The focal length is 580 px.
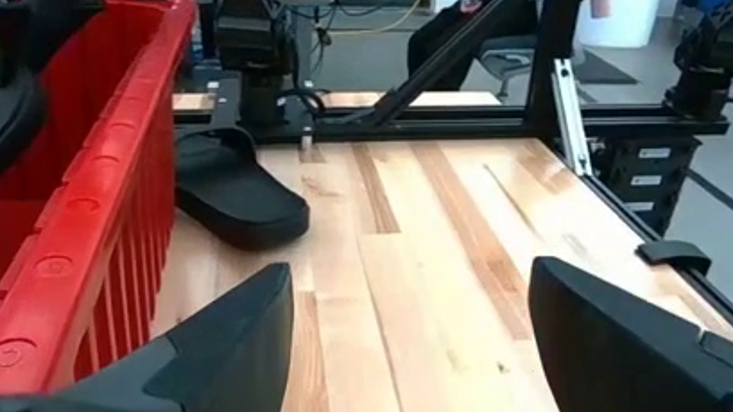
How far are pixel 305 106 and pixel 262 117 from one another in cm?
7.8

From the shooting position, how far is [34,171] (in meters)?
0.542

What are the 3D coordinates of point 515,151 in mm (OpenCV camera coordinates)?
(199, -73, 775)

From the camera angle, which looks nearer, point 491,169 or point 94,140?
point 94,140

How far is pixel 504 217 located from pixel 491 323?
17.8 cm

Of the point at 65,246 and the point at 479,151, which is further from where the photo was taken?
the point at 479,151

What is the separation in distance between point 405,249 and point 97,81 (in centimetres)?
31.7

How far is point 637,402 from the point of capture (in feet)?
0.240

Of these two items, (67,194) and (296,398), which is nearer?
(67,194)

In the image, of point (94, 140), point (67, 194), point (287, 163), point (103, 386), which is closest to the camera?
point (103, 386)

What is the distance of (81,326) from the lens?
151mm

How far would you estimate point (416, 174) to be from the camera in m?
0.698

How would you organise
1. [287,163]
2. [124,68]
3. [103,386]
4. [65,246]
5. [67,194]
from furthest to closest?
1. [287,163]
2. [124,68]
3. [67,194]
4. [65,246]
5. [103,386]

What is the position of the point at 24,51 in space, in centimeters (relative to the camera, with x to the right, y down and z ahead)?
(-20.9, -9.5, 34.9)

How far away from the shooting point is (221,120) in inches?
29.09

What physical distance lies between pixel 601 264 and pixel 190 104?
0.589 m

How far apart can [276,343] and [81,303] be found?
8.1cm

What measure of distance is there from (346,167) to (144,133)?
1.530 feet

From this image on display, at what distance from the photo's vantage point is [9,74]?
345 millimetres

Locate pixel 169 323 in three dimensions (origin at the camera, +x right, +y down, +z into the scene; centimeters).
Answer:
(-15.1, 9.0, 44.7)

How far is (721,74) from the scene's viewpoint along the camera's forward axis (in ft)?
2.604

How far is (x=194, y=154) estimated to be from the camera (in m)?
0.654

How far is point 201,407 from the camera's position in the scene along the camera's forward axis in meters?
0.063
